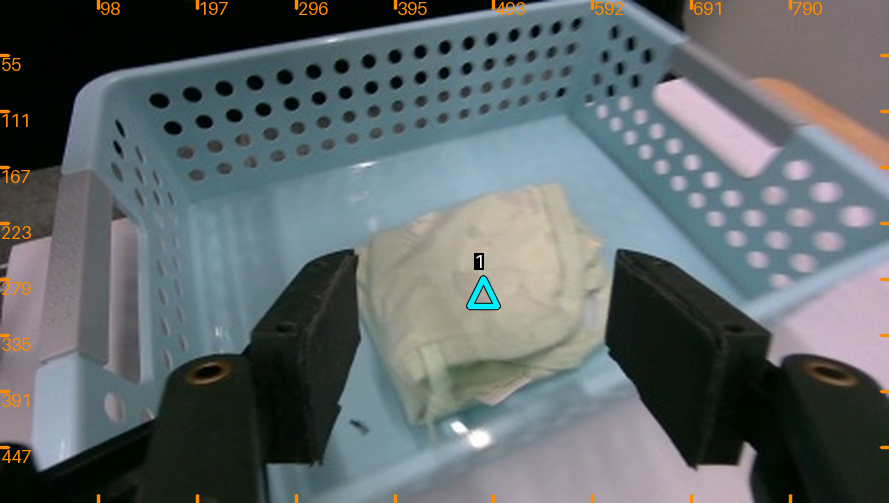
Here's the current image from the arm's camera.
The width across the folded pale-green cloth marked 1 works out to 12.4 centimetres.
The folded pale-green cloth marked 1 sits 20.9 centimetres from the camera.
